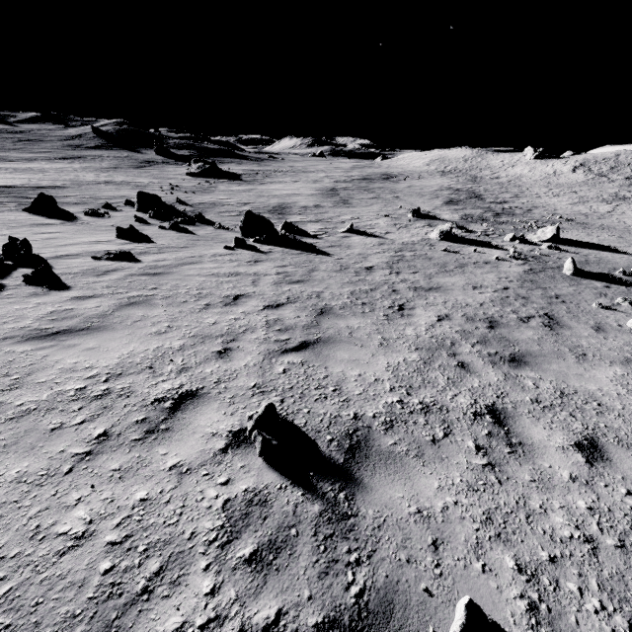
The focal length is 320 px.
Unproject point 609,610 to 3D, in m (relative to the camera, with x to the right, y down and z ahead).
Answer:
(2.10, 2.11, 2.26)

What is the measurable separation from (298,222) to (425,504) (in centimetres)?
1994

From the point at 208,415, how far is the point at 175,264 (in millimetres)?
8009

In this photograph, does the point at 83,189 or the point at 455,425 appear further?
the point at 83,189

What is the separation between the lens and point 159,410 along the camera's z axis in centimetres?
369

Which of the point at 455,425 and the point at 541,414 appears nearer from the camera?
the point at 455,425

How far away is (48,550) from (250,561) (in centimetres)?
141

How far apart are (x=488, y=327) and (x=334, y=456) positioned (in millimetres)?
5709

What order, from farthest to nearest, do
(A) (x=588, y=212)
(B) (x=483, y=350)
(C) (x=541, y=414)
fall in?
(A) (x=588, y=212) > (B) (x=483, y=350) > (C) (x=541, y=414)

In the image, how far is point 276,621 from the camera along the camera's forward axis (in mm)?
1983

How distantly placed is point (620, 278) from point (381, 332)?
13.1m

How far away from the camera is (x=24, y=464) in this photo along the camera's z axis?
286cm

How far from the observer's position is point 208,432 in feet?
11.3

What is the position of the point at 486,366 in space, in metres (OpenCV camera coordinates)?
(3.04, 0.91, 5.63)

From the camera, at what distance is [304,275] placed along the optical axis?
10.2 m

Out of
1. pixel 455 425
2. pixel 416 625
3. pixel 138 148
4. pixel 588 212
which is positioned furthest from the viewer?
pixel 138 148

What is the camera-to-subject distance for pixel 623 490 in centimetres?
333

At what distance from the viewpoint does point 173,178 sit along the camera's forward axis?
150 feet

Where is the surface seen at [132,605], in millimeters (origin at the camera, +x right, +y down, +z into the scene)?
(-1145, 1811, 1975)

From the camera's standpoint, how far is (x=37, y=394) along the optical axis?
3.79 metres

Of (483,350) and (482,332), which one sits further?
(482,332)

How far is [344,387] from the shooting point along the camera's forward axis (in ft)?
14.8

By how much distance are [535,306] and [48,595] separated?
1097cm
